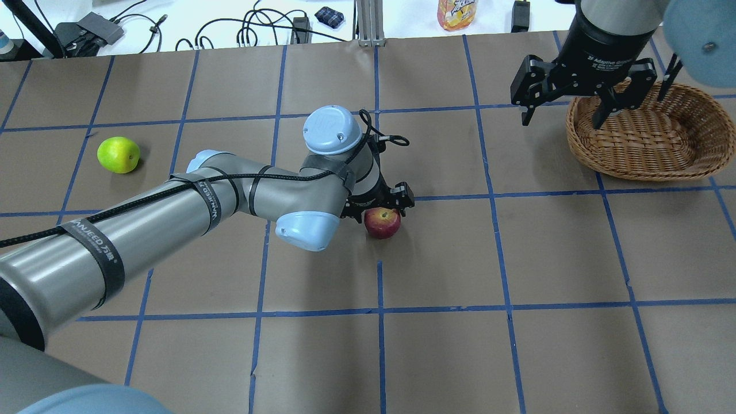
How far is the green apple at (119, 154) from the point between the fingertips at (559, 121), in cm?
88.7
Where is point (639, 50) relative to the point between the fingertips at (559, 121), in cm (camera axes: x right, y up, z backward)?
0.7, 3.7, 15.1
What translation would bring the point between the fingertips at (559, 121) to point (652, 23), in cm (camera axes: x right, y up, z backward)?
0.0, 5.1, 18.0
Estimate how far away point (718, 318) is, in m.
0.744
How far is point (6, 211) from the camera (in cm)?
91.9
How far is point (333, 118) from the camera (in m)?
0.539
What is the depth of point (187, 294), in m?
0.820
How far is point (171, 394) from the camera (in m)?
0.743
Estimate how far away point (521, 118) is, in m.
0.542
